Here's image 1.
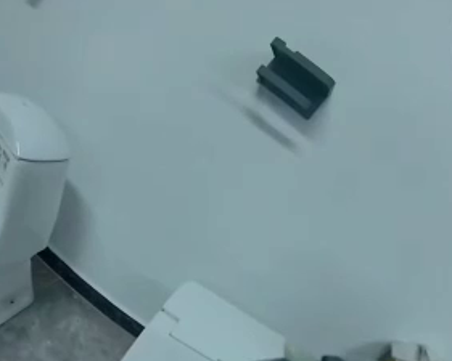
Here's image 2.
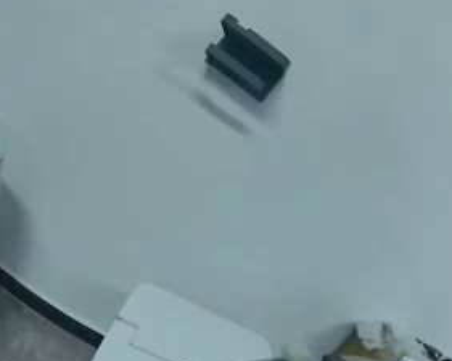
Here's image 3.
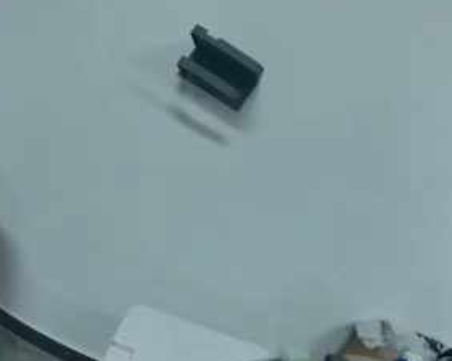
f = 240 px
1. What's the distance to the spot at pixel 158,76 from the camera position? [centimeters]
62.1 cm.
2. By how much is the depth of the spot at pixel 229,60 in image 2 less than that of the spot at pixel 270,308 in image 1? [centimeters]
17.4 cm.
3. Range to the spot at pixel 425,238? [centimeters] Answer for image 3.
61.2 cm.
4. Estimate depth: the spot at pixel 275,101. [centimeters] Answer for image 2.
60.5 cm.
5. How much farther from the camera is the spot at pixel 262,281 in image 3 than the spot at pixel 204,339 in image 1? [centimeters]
17.5 cm.
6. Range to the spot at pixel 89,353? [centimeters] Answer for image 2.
77.9 cm.
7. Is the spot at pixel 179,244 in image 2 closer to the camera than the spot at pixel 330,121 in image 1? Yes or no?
No.
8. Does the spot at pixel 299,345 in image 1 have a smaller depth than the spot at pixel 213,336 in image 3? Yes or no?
No.
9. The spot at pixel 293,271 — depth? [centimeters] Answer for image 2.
66.8 cm.
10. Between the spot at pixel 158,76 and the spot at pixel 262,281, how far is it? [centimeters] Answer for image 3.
61.9 cm.
